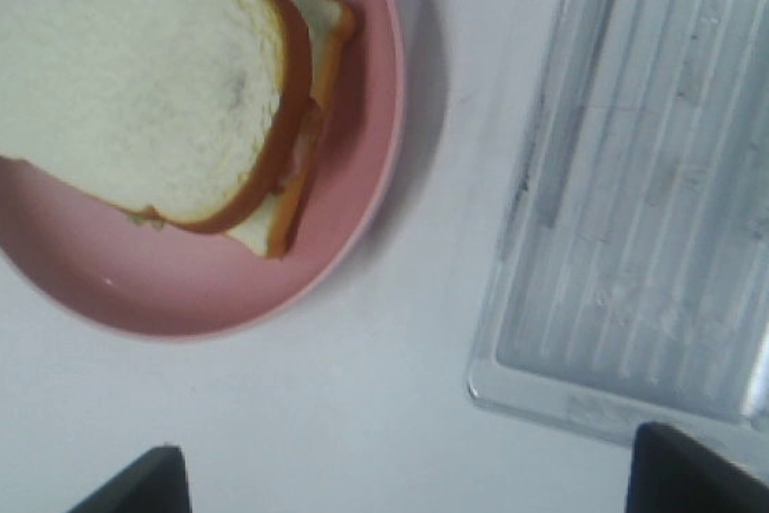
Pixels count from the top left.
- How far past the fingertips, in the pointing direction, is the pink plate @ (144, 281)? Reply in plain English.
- Looks like 19.9 centimetres.
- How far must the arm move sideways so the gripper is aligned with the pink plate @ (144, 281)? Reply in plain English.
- Looks like 11.0 centimetres to the left.
